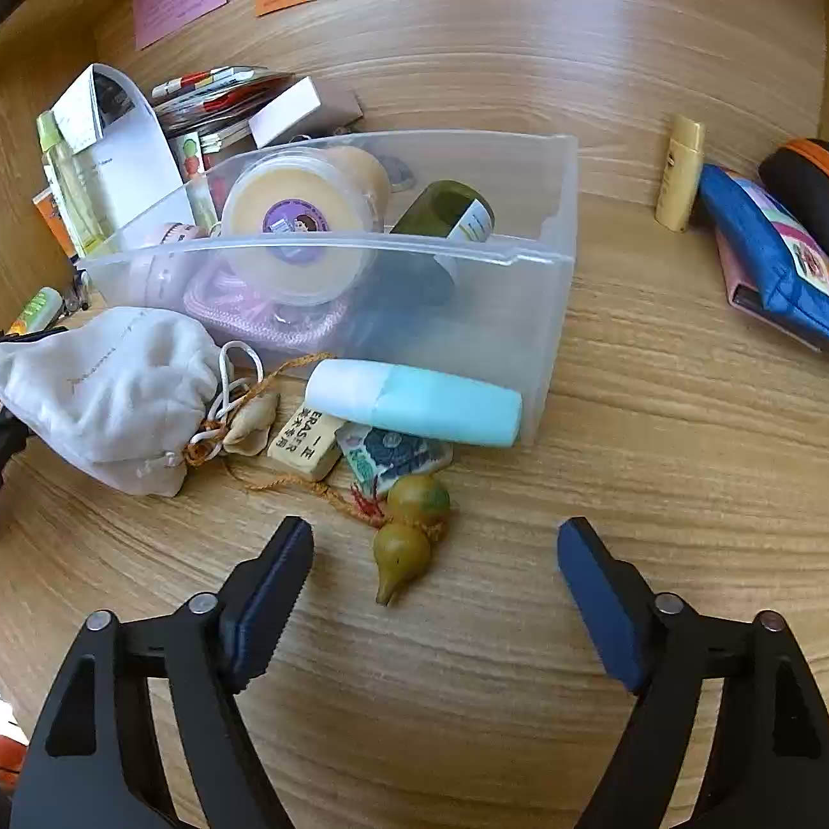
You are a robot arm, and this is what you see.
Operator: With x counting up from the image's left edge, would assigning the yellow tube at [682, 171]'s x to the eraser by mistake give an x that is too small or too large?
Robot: too large
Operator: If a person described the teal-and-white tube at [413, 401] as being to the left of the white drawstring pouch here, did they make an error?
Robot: yes
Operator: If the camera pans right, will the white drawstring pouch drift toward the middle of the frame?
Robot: no
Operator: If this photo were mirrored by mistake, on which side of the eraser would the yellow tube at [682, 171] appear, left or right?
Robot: left
